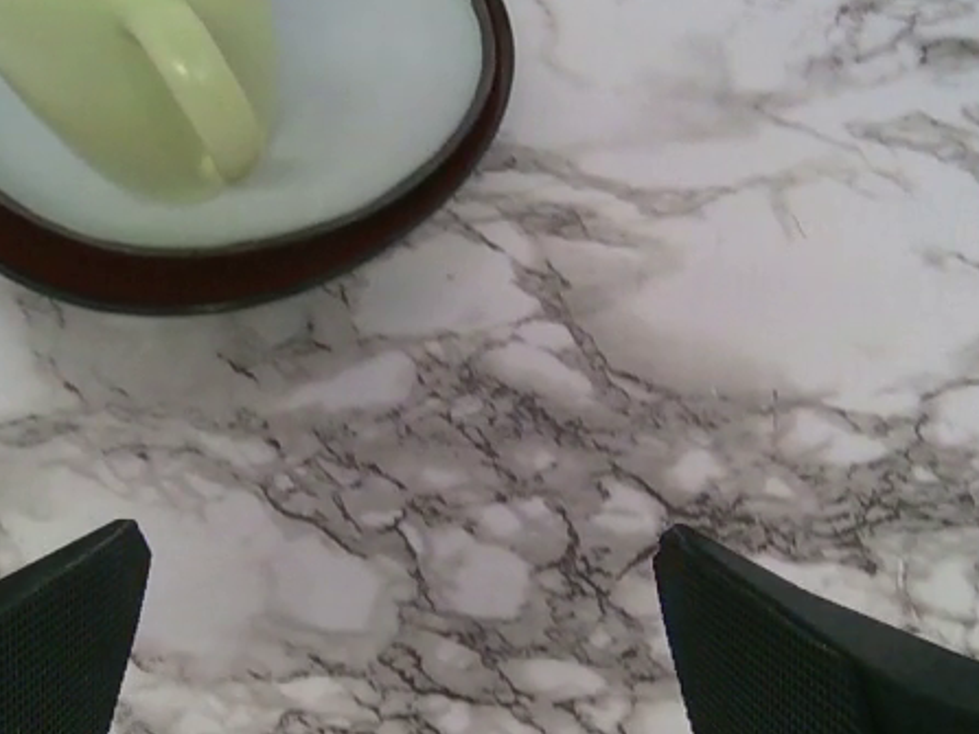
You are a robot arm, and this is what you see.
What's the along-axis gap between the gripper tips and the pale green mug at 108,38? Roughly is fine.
Approx. 109 mm.
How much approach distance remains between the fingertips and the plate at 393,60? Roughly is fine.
Approx. 205 mm.
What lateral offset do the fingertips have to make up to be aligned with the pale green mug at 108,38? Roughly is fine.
Left by 62 mm.
